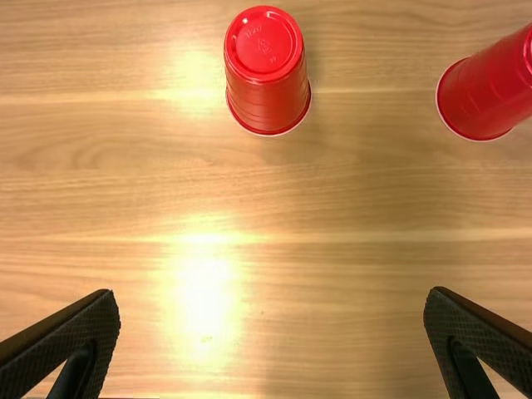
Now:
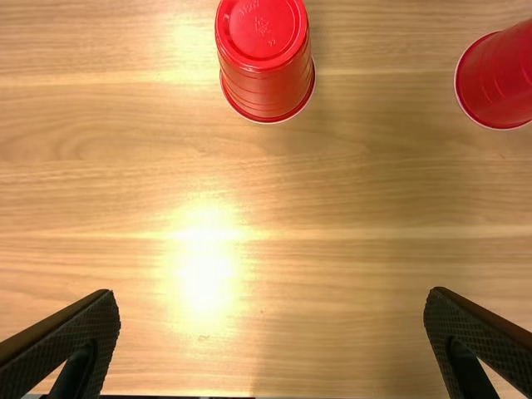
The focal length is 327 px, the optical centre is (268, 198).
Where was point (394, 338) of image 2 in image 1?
[390, 340]
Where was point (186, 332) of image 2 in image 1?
[189, 334]
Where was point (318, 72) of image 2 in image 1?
[314, 91]
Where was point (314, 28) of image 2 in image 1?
[309, 53]
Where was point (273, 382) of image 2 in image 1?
[273, 385]
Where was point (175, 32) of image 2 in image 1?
[187, 57]
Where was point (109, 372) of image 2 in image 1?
[109, 373]
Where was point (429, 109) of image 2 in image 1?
[414, 123]
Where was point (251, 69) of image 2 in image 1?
[254, 81]
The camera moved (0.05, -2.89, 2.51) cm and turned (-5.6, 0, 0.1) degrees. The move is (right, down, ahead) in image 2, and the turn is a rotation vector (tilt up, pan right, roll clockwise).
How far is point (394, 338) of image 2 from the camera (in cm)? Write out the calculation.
Same point in image 1: (390, 340)
Lens distortion: small
Corrected for the turn = (390, 340) rotated by (5.6, 0, -0.1) degrees = (386, 303)
Shift in y = 303 - 338 = -35 px
Pixels from centre = 303 - 198 = 105 px
Depth = (focal length * move down - pixels from centre * move ahead) / shift = (327 * (-2.89) - 105 * 2.51) / (-35) = (-945.03 - 263.55) / (-35) = -1208.58 / (-35) = 34.5 cm
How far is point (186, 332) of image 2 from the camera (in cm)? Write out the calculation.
Same point in image 1: (189, 334)
Lens distortion: small
Corrected for the turn = (189, 334) rotated by (5.6, 0, -0.1) degrees = (192, 298)
Shift in y = 298 - 332 = -34 px
Pixels from centre = 298 - 198 = 100 px
Depth = (focal length * move down - pixels from centre * move ahead) / shift = (327 * (-2.89) - 100 * 2.51) / (-34) = (-945.03 - 251) / (-34) = -1196.03 / (-34) = 35.2 cm
